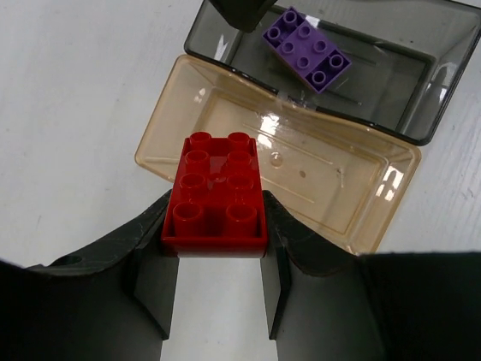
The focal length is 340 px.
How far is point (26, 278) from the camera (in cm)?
4.2
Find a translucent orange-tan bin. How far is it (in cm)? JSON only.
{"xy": [333, 182], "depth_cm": 25.1}
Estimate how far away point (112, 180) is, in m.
0.301
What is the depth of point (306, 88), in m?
0.259
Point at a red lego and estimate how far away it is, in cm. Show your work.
Pixel: (216, 192)
Edge pixels: (172, 191), (261, 194)
Size in the image = √((261 - 172)² + (194 - 191)²) = 89 px
Real size ≈ 3.2 cm
Depth = focal length · real size / size in the image = 340 · 3.2 / 89 = 12.2 cm
